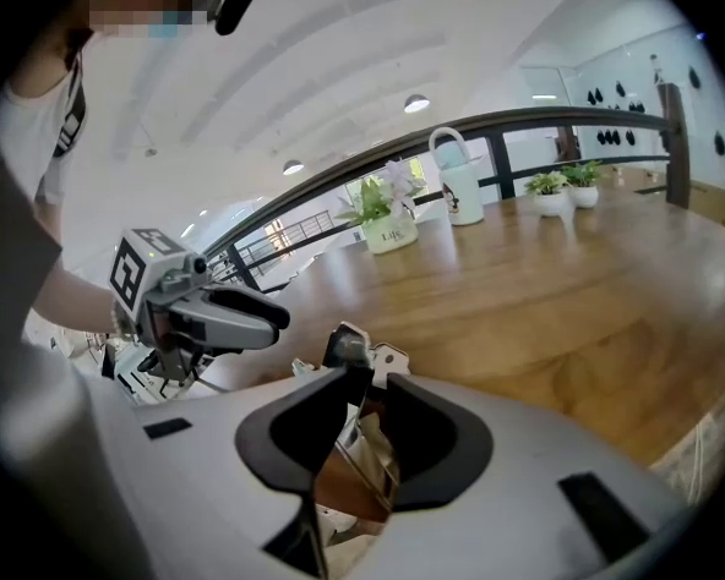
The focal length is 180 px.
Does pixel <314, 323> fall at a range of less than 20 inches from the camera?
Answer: Yes.
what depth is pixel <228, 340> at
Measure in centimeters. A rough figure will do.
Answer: Estimated at 14 centimeters.
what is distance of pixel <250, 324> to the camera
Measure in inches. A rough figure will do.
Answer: About 6 inches from the camera.
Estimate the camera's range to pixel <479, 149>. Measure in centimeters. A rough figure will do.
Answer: Depth: 52 centimeters.
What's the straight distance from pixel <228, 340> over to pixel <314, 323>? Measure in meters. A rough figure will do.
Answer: Just about 0.14 meters.
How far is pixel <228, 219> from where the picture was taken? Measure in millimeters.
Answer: That's 4351 millimeters.
